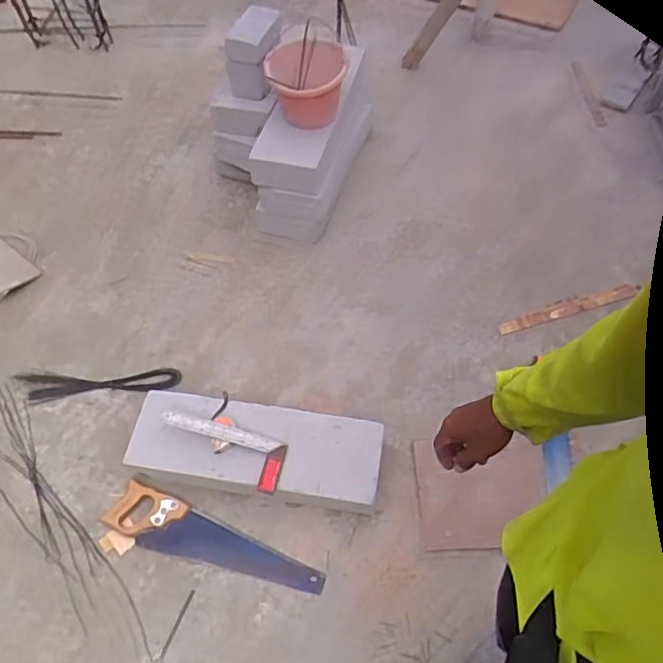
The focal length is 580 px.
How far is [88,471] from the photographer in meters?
1.454

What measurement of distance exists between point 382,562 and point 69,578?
2.372ft

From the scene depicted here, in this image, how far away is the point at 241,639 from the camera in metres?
1.253

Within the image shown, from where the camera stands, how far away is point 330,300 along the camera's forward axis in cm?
167.2

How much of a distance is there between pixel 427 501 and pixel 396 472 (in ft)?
0.319

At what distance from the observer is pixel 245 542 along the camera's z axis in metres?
1.339

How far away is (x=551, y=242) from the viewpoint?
1750 mm

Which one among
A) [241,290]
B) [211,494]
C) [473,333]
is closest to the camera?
[211,494]

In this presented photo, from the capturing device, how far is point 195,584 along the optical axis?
51.33 inches

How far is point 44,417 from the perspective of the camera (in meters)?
1.546

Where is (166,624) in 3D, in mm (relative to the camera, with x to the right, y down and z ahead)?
(-364, 648, 1272)

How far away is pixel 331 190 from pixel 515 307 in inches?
24.10

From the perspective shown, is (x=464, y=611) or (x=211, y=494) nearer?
(x=464, y=611)

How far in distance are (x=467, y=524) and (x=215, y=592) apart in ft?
1.940

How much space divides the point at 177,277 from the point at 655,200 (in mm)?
1488

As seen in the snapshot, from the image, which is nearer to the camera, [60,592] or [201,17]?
[60,592]

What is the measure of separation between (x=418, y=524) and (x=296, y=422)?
368 mm

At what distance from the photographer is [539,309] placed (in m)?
1.596

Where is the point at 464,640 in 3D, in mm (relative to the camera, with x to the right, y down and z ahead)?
(278, 647, 1206)

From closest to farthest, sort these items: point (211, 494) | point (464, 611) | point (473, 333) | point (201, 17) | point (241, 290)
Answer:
point (464, 611), point (211, 494), point (473, 333), point (241, 290), point (201, 17)

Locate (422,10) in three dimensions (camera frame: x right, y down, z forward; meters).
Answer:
(0.338, -1.192, 2.138)

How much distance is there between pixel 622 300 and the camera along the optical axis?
5.200ft

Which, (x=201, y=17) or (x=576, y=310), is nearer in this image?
(x=576, y=310)
